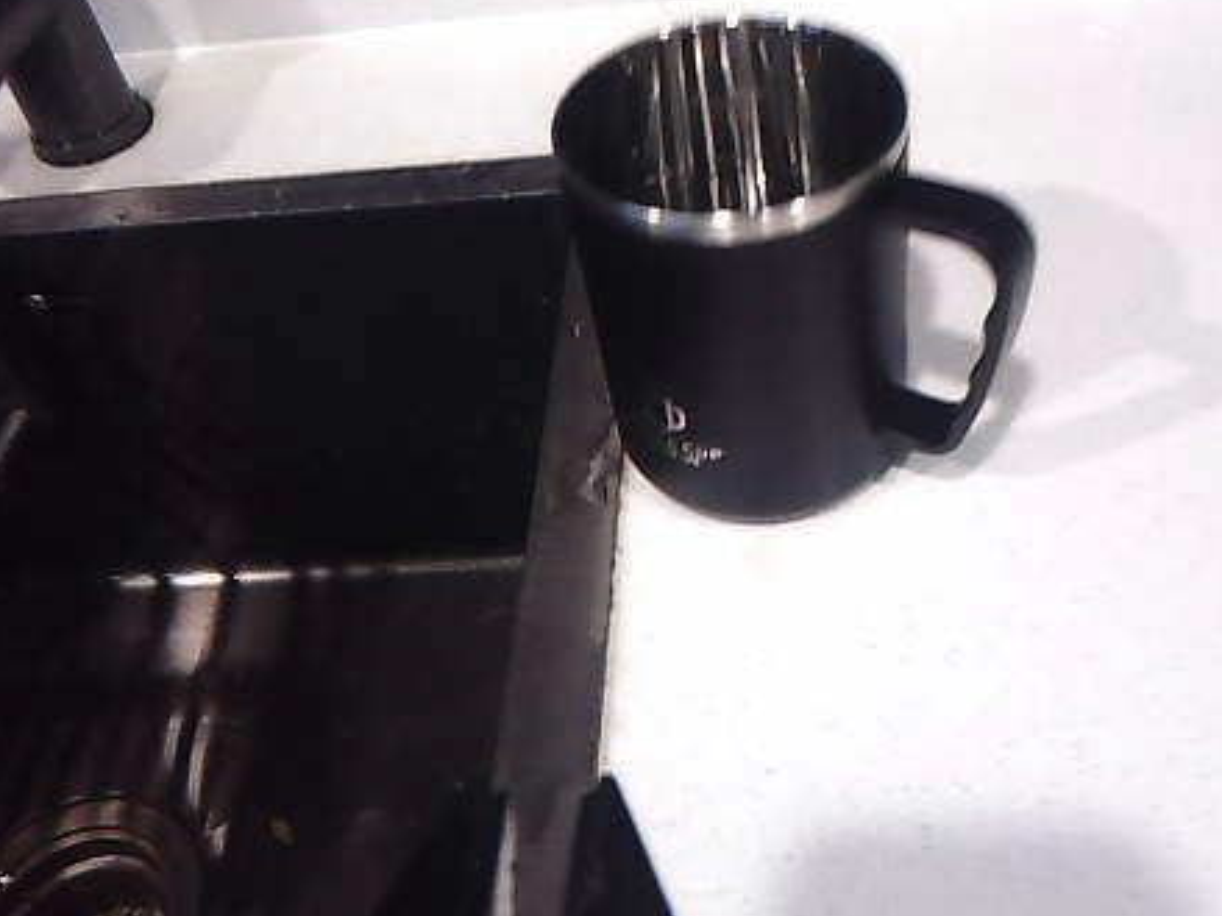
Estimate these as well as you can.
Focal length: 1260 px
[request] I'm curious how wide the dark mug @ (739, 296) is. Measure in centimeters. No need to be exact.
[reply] 10 centimeters
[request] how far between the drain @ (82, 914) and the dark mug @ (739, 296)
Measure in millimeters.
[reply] 415 millimeters
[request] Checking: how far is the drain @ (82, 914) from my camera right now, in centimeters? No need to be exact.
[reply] 51 centimeters
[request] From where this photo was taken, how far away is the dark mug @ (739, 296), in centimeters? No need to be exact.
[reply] 28 centimeters
